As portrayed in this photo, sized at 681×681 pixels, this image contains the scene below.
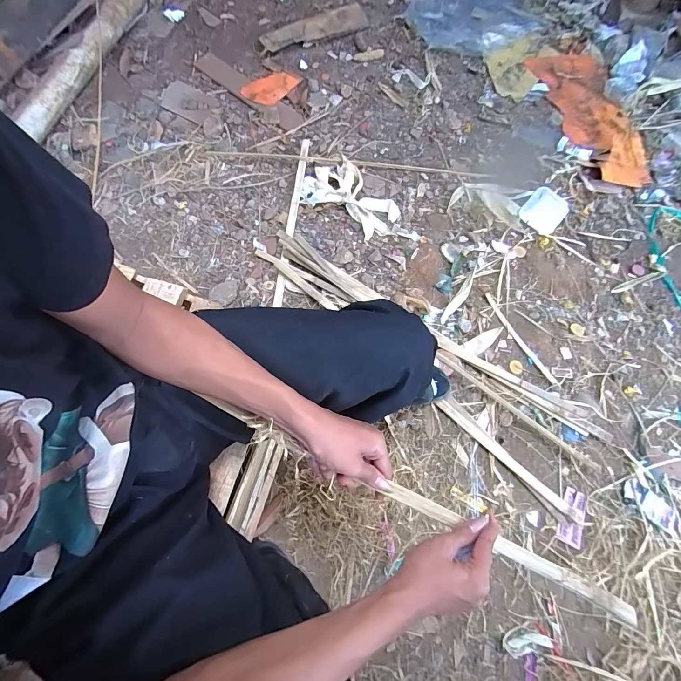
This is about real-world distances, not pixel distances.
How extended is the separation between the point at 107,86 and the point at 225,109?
1.357 feet

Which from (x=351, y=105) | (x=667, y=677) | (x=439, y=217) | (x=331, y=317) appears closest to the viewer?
(x=331, y=317)

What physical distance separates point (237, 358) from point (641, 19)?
205.5 centimetres

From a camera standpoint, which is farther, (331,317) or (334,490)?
(334,490)

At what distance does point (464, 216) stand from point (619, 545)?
941 mm

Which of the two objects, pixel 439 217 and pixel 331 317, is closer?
pixel 331 317

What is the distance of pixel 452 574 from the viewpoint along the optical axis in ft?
1.13

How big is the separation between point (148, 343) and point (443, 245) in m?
0.90

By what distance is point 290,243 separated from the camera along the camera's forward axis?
37.76 inches

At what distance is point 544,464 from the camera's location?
83.2 centimetres

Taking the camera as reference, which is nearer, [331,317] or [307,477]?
[331,317]

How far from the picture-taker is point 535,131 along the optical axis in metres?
1.21

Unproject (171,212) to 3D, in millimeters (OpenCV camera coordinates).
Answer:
(-514, -389, 1027)

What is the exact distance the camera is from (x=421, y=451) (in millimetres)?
822

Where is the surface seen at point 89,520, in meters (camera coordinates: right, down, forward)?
(-0.222, 0.159, 0.299)

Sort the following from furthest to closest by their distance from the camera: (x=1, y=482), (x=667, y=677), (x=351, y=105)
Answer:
1. (x=351, y=105)
2. (x=667, y=677)
3. (x=1, y=482)

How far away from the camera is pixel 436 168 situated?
1.13 meters

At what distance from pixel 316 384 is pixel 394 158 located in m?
1.04

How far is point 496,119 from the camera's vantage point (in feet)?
4.01

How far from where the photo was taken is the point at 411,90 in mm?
1227

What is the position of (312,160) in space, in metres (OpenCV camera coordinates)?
(-0.090, -0.589, 1.101)

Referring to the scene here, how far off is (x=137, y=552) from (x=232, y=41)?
1.66 m

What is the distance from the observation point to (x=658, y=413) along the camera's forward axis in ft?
2.90
